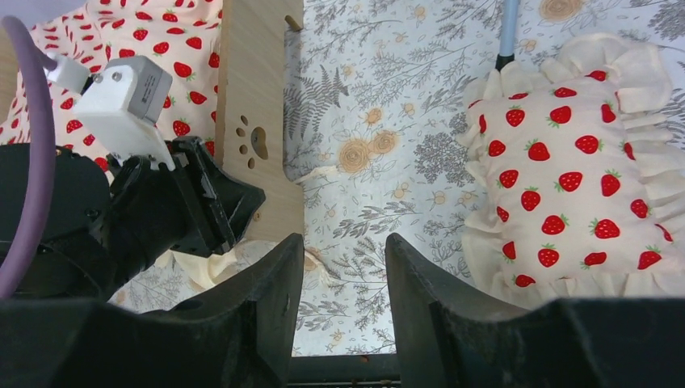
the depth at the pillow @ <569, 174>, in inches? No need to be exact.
About 11 in.
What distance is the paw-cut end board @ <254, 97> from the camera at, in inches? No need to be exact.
About 14 in.
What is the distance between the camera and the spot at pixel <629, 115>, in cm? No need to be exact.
About 31 cm.
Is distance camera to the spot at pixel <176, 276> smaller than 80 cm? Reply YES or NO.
YES.
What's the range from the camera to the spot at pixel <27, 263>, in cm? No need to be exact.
About 14 cm.
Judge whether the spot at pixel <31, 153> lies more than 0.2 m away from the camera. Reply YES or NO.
NO.
